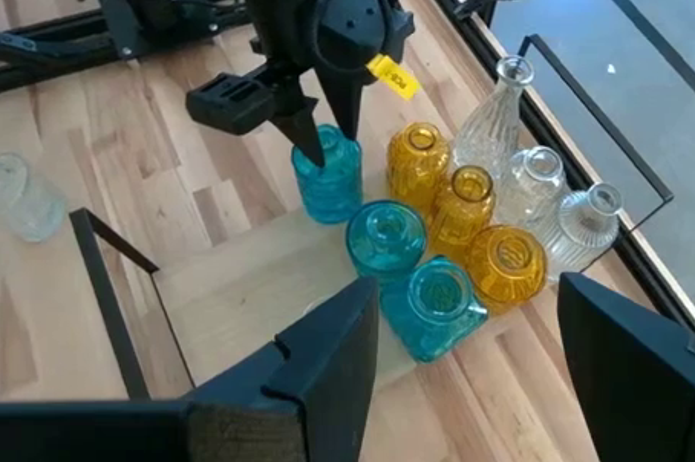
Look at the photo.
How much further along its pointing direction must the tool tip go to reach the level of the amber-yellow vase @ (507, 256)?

27.4 cm

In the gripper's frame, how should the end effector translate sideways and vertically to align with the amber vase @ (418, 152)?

1.5 cm to the left and 5.2 cm down

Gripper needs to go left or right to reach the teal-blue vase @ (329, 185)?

Left

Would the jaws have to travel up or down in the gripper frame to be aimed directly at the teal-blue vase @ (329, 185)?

Down

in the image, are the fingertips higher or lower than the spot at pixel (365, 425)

Higher

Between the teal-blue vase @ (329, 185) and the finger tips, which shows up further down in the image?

The finger tips

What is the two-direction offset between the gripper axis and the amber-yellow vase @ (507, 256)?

5.8 cm to the right and 12.3 cm down

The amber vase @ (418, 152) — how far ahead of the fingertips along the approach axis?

34.3 cm

